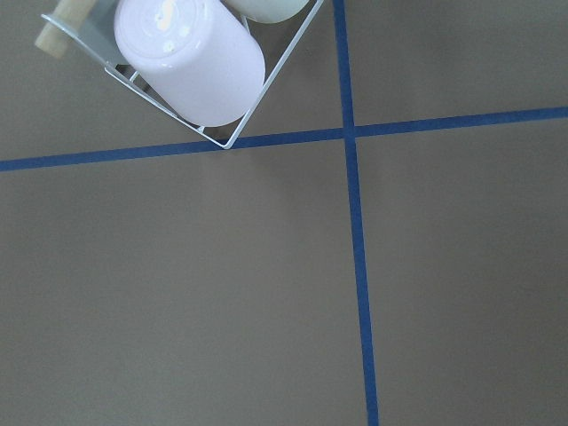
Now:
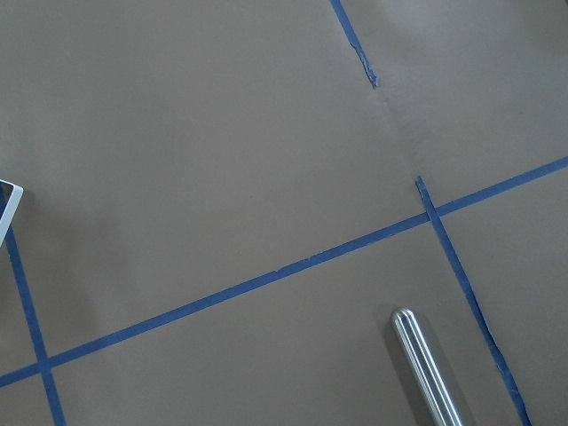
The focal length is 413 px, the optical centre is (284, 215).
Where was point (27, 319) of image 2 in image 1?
[341, 82]
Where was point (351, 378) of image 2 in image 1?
out of view
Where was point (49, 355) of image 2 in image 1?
[356, 124]
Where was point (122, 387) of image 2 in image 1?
[425, 175]
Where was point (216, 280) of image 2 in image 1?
[549, 94]
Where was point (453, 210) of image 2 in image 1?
out of view
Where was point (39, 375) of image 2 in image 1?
[342, 141]
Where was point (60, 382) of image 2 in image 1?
[363, 154]
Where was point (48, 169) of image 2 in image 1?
out of view
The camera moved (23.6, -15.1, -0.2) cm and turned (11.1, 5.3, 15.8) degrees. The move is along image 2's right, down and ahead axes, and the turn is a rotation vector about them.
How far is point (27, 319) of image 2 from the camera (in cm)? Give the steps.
In image 1: (341, 82)
Lens distortion: small
Corrected for the turn = (341, 82) rotated by (-11.1, -5.3, -15.8) degrees = (275, 161)
Shift in x = 275 − 27 = 248 px
Pixels from centre = 275 − 284 = -9 px
Depth = (focal length × move right − pixels from centre × move ahead) ÷ shift = (413 × 23.6 − (-9) × (-0.2)) ÷ 248 = (9746.8 − 1.8) ÷ 248 = 9745 ÷ 248 = 39.3 cm
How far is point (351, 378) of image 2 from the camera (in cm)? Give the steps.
In image 1: out of view, so can't triangulate
Depth by eye ≈ 38.4 cm
